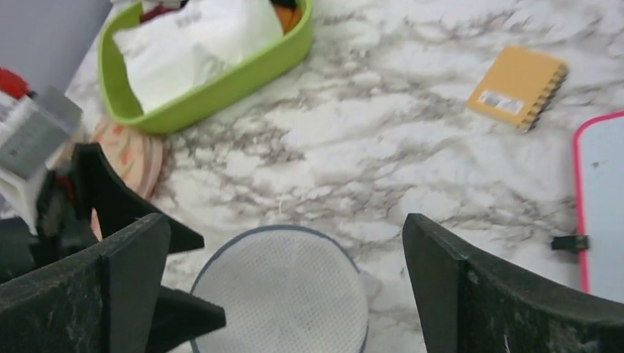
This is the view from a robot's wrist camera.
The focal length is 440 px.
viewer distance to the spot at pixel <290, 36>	23.6 in.
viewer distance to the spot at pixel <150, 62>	26.4 in.
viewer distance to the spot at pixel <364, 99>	24.1 in.
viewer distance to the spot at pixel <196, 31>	25.3 in.
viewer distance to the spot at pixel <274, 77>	26.4 in.
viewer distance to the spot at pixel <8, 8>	30.5 in.
